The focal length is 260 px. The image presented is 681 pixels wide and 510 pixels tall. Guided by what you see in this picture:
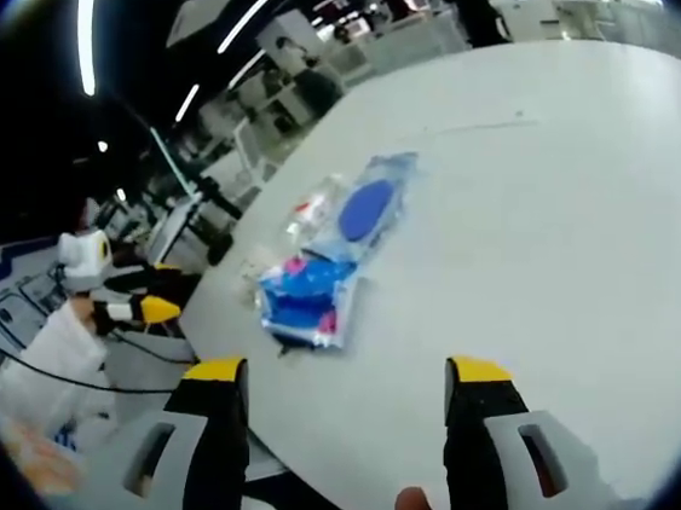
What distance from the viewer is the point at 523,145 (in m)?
0.282

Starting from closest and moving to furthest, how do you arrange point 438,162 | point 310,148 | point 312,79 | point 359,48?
point 438,162 → point 310,148 → point 359,48 → point 312,79

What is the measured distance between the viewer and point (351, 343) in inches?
10.92

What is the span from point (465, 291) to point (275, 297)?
23.1cm

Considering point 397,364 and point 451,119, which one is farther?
point 451,119

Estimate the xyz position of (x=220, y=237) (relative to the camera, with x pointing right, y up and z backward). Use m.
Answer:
(-0.342, 0.048, -0.676)

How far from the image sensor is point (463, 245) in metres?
0.265

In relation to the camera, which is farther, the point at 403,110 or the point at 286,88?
the point at 286,88

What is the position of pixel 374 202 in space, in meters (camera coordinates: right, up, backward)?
(0.051, 0.079, -0.378)

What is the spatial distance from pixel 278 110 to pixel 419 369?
4786 mm

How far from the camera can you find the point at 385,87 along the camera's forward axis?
0.758m

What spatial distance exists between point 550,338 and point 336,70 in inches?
117.96

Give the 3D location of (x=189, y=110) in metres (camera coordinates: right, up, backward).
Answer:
(-2.877, 2.707, -3.665)

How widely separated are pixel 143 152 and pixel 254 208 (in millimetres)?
4265

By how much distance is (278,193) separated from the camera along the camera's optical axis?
2.161ft

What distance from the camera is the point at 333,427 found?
223mm

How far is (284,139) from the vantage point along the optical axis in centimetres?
412.3

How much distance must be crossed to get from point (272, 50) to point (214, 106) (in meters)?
1.521

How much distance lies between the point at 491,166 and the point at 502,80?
1.114ft

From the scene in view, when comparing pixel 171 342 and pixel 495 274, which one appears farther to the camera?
pixel 171 342

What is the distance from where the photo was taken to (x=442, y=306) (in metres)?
0.241

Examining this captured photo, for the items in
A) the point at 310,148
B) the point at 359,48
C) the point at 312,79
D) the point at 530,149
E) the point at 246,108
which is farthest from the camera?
the point at 246,108

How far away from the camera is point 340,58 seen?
2146 mm
